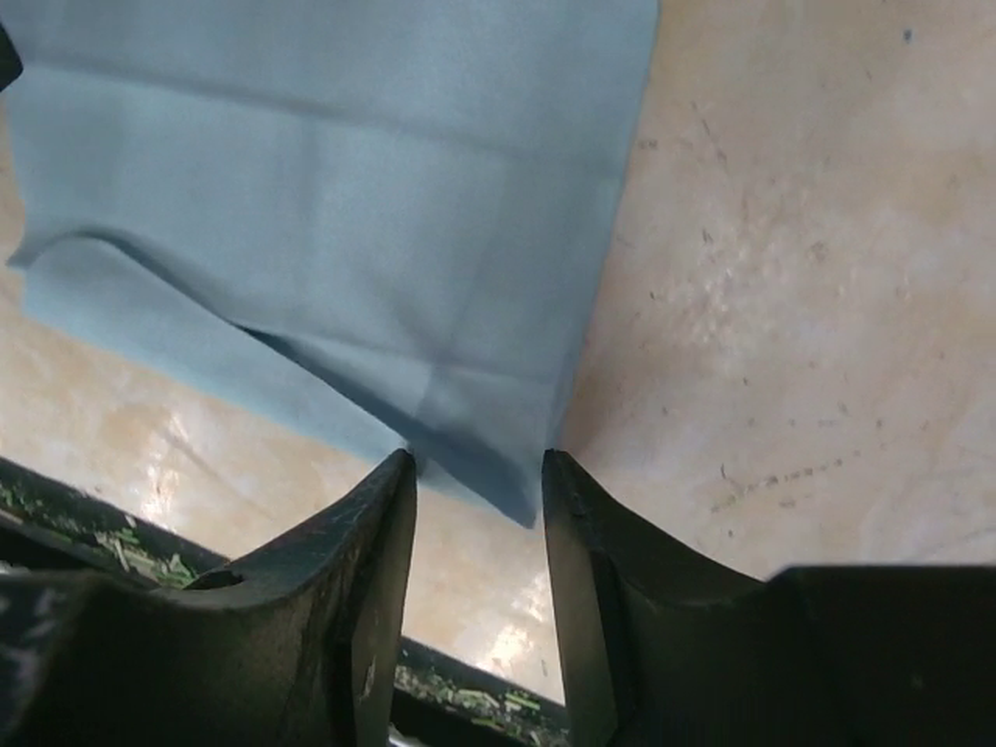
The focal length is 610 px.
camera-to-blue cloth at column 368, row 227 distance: 14 cm.
